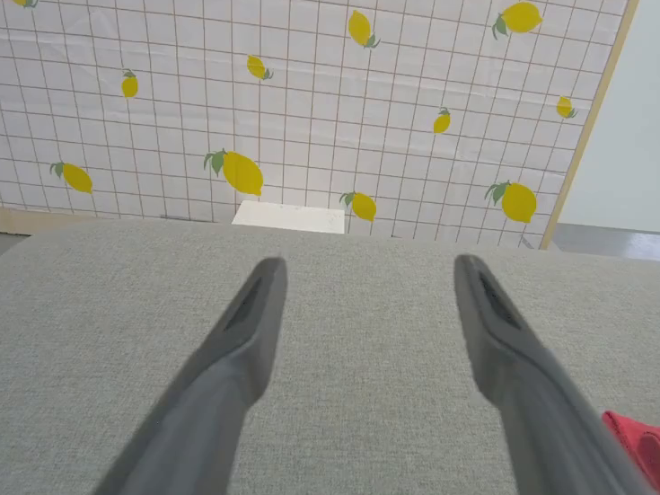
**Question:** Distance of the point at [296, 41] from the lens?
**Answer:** Approximately 76.9 centimetres.

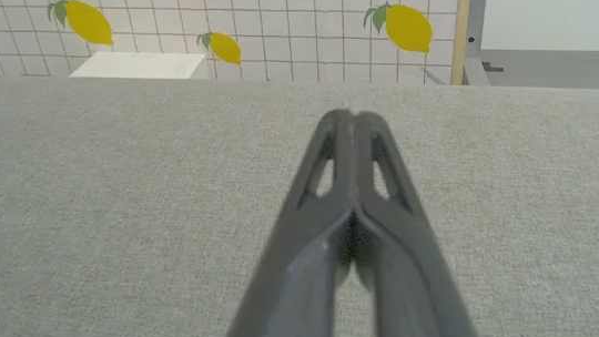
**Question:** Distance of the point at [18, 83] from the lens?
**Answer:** Approximately 50.0 centimetres.

